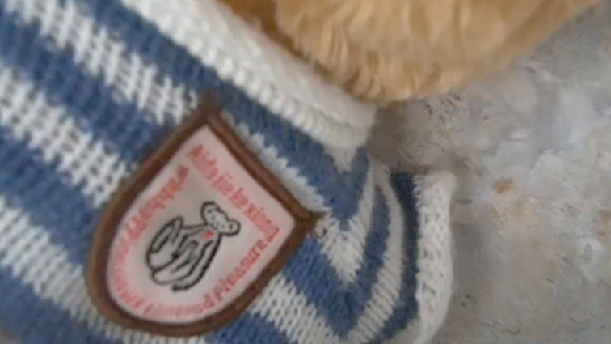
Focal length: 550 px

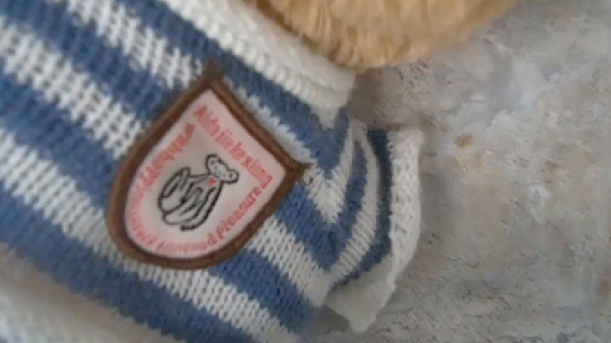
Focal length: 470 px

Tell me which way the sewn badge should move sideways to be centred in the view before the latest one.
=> right
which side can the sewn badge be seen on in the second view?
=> left
